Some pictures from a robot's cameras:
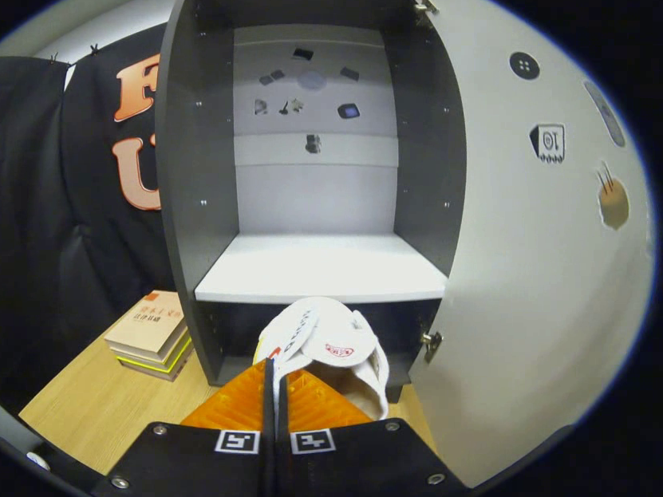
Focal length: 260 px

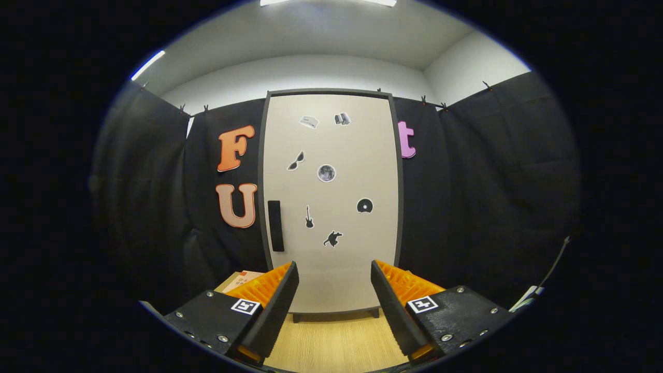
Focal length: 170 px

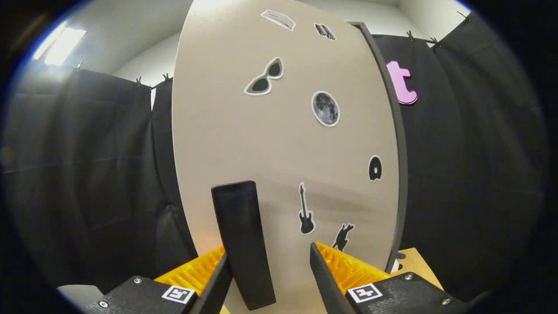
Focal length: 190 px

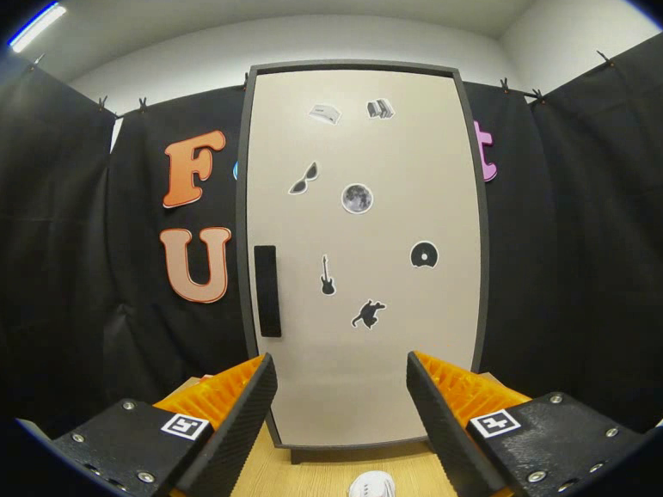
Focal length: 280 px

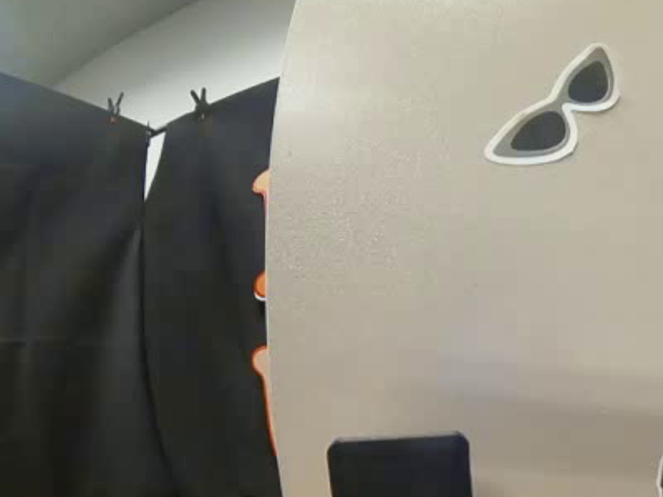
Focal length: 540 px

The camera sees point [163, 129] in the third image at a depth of 37.2 inches.
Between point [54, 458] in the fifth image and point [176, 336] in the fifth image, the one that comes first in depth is point [54, 458] in the fifth image.
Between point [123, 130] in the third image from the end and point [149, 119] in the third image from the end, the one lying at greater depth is point [149, 119] in the third image from the end.
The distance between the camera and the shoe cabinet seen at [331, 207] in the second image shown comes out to 15.9 inches.
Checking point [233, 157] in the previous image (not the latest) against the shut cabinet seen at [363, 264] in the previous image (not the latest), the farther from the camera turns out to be point [233, 157] in the previous image (not the latest).
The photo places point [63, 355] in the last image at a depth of 37.3 inches.
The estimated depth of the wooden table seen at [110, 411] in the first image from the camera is 10.8 inches.
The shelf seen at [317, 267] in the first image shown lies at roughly 14.2 inches from the camera.
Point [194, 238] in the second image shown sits 32.4 inches from the camera.
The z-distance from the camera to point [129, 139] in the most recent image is 47.4 inches.
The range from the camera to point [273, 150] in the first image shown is 19.6 inches.
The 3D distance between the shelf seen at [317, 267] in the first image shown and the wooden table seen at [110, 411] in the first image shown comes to 21.2 inches.
